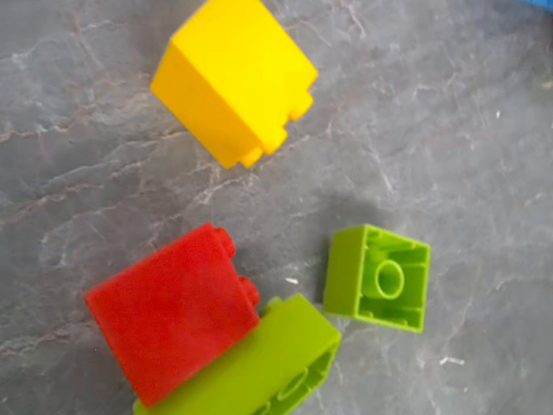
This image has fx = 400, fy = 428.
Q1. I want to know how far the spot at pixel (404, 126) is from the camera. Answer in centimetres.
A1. around 19.8 centimetres

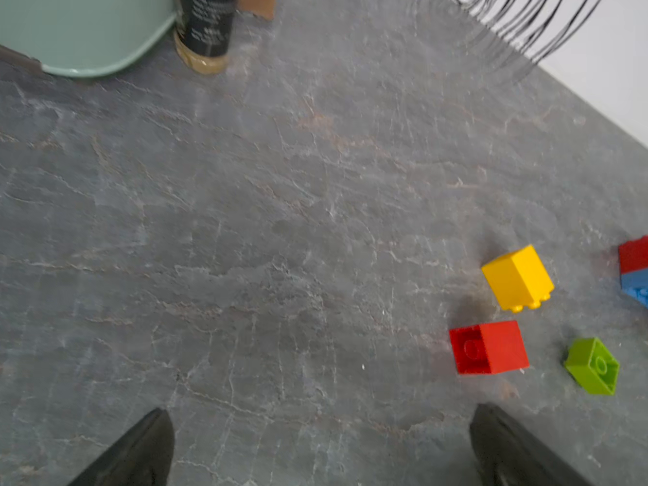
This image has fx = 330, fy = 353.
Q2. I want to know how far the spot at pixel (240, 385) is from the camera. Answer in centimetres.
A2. around 18.9 centimetres

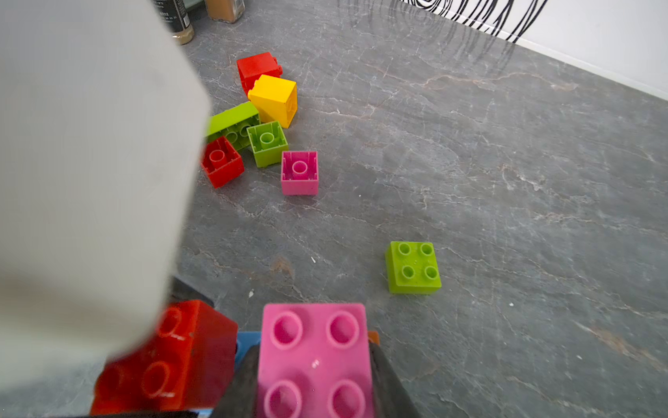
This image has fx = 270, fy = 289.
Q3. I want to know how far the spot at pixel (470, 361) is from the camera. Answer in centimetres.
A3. around 18.7 centimetres

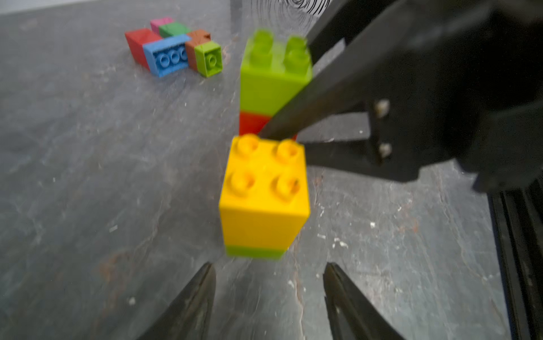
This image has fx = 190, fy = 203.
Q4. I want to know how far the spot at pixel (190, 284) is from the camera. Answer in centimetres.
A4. around 8.0 centimetres

